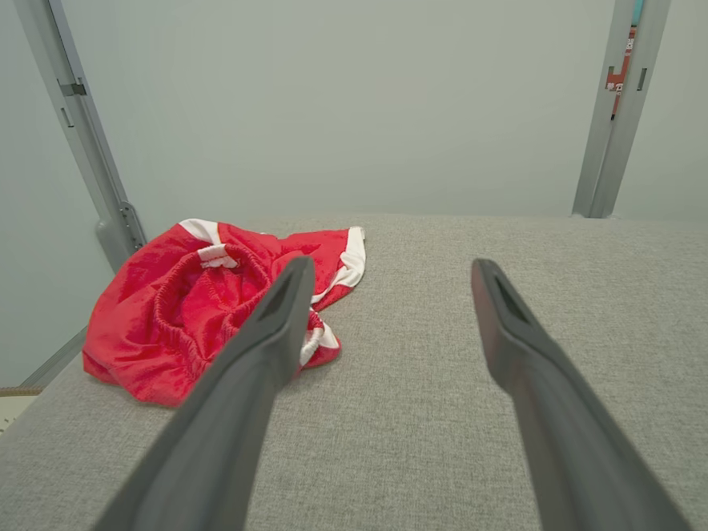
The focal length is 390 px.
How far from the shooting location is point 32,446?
24.9cm

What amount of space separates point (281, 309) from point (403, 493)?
159 millimetres

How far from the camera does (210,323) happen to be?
28.0 cm

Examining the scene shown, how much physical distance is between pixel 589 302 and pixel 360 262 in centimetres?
19.1

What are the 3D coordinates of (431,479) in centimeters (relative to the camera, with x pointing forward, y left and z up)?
(20.2, -4.0, -11.0)

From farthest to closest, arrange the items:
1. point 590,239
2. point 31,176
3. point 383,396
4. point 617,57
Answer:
point 31,176, point 617,57, point 590,239, point 383,396

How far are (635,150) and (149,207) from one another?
100.2cm

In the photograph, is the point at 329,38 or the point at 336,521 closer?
the point at 336,521

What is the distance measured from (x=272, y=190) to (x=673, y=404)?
2.455 ft

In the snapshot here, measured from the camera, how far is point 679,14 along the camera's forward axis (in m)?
0.534

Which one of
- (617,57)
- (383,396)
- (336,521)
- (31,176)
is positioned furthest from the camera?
(31,176)

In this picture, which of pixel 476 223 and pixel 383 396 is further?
pixel 476 223

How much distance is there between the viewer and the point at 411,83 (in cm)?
66.6

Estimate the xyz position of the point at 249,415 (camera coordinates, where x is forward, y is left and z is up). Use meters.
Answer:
(0.071, 0.018, -0.026)

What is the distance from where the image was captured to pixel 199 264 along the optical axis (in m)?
0.323

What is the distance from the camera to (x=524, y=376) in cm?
7.6

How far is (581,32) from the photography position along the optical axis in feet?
1.887

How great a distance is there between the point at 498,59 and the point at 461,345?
0.552m

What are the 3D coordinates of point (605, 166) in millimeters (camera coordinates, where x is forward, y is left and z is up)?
(675, -456, 180)

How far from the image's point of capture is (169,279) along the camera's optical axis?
11.79 inches

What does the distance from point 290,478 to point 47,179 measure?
0.729 metres

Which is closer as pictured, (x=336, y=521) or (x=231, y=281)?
(x=336, y=521)

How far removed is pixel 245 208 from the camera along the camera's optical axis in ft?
2.837
